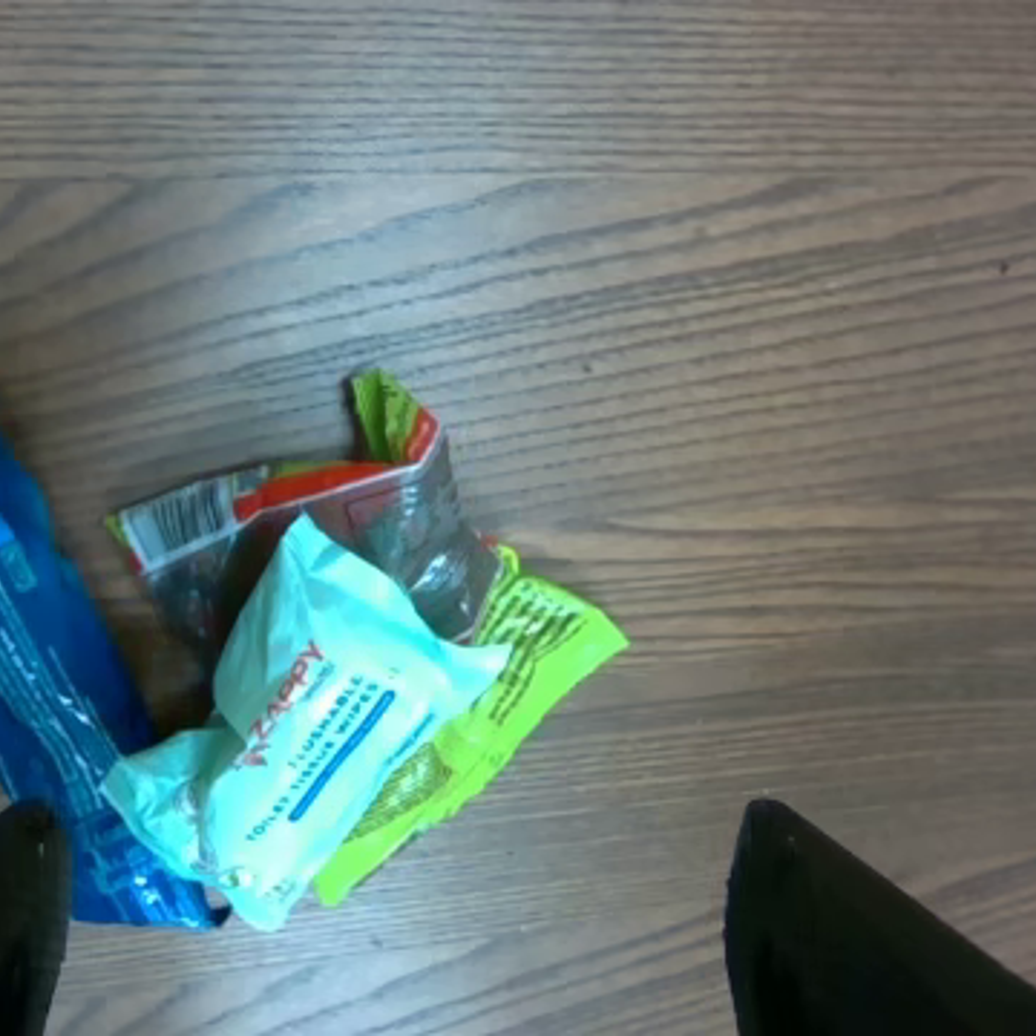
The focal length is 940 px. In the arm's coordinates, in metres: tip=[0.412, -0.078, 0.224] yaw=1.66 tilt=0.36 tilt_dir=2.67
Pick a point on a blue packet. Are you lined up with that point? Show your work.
Blue packet: pixel (33, 657)
Going straight down, the gripper lands at: (265, 553)
Offset right in the picture ~ -0.067 m
Offset up in the picture ~ -0.037 m
Picture right, in the arm's axes = (cos(yaw), sin(yaw)) = (cos(1.66), sin(1.66)) = (-0.089, 0.996)
Picture up, in the arm's axes = (-sin(yaw), cos(yaw)) = (-0.996, -0.089)
Move = offset right * picture right + offset up * picture up = -0.067 * (-0.089, 0.996) + (-0.037) * (-0.996, -0.089) = (0.043, -0.063) m
New position = tip + move = (0.412, -0.078) + (0.043, -0.063) = (0.455, -0.141) m
Distance to move = sqrt(0.043**2 + (-0.063)**2) = 0.076 m
Lined up (within 0.02 m)? 0.076 >= 0.02, so no
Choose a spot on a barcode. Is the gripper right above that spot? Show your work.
Barcode: pixel (182, 519)
Going straight down, the gripper lands at: (265, 553)
Offset right in the picture ~ -0.022 m
Offset up in the picture ~ 0.001 m
Picture right, in the arm's axes = (cos(yaw), sin(yaw)) = (cos(1.66), sin(1.66)) = (-0.089, 0.996)
Picture up, in the arm's axes = (-sin(yaw), cos(yaw)) = (-0.996, -0.089)
Move = offset right * picture right + offset up * picture up = -0.022 * (-0.089, 0.996) + 0.001 * (-0.996, -0.089) = (0.001, -0.022) m
New position = tip + move = (0.412, -0.078) + (0.001, -0.022) = (0.413, -0.100) m
Distance to move = sqrt(0.001**2 + (-0.022)**2) = 0.022 m
Lined up (within 0.02 m)? 0.022 >= 0.02, so no
